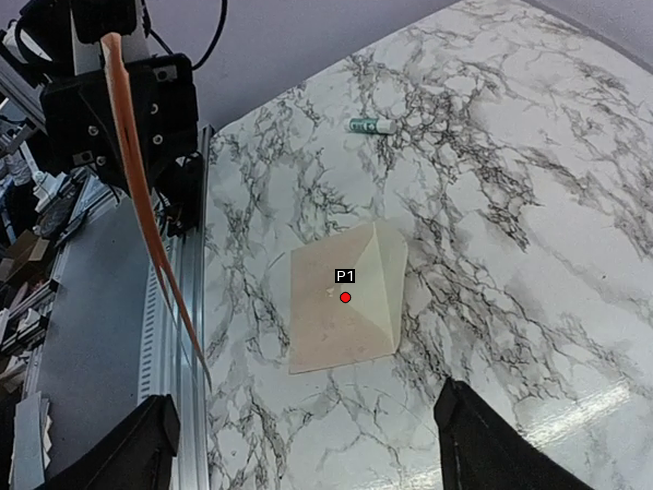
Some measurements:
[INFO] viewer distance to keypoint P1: 39.3 centimeters
